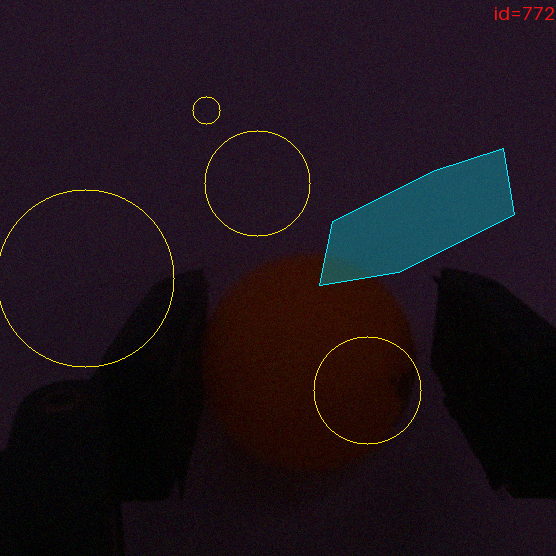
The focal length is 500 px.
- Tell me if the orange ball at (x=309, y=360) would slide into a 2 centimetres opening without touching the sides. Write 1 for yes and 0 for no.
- 0
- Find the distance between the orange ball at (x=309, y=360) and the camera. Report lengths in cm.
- Approximately 7.8 centimetres
